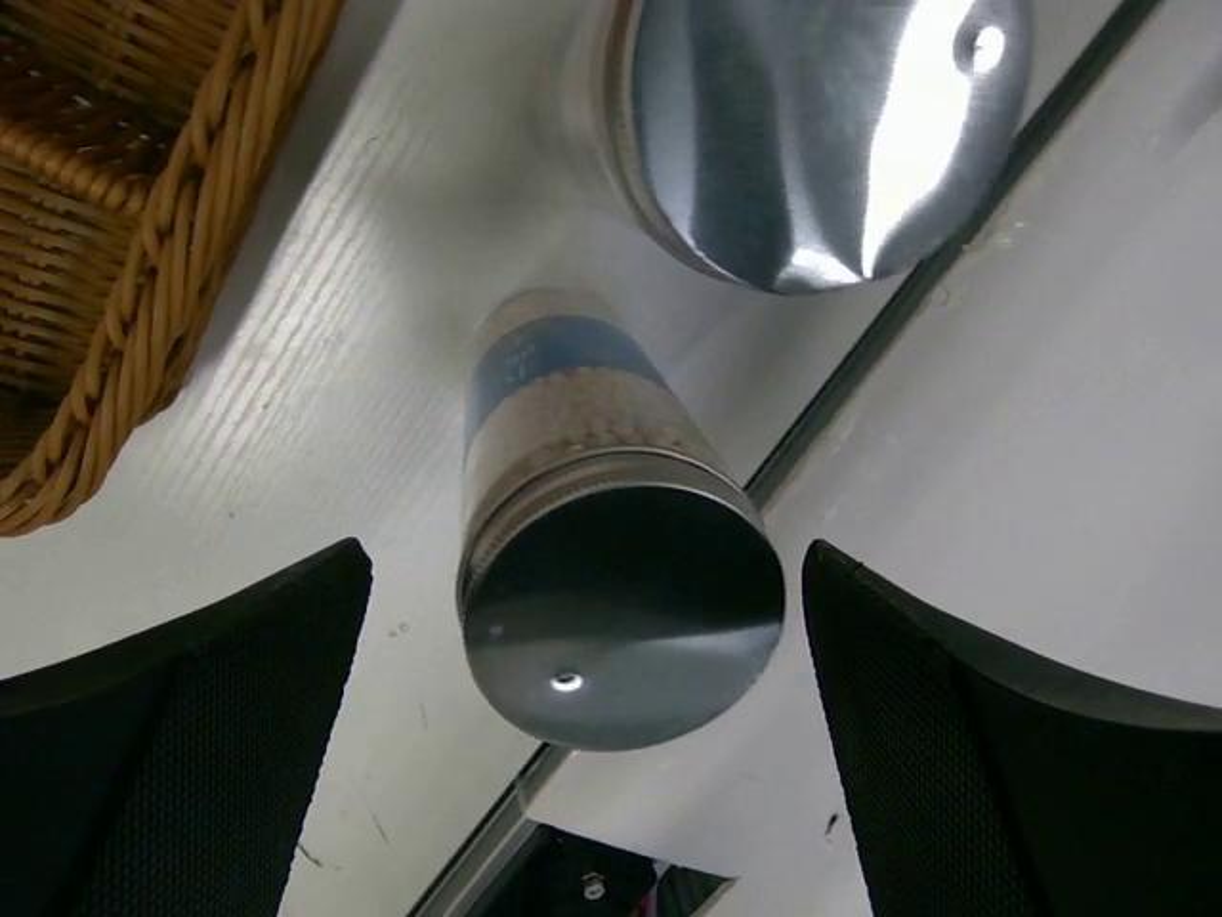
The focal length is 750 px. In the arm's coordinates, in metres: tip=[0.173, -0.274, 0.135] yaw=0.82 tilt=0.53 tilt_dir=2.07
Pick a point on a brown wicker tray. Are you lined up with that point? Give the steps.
Brown wicker tray: at (146, 109)
Where the gripper would land: (580, 549)
Offset right in the picture ≈ -0.105 m
Offset up in the picture ≈ 0.084 m
Picture right, in the arm's axes = (cos(yaw), sin(yaw)) = (cos(0.82), sin(0.82)) = (0.682, 0.731)
Picture up, in the arm's axes = (-sin(yaw), cos(yaw)) = (-0.731, 0.682)
Move = offset right × picture right + offset up × picture up = -0.105 × (0.682, 0.731) + 0.084 × (-0.731, 0.682) = (-0.133, -0.019) m
Goal = tip + move = (0.173, -0.274) + (-0.133, -0.019) = (0.040, -0.293) m
Distance to move = √((-0.133)² + (-0.019)²) = 0.134 m
Lined up (within 0.02 m)? 0.134 ≥ 0.02, so no
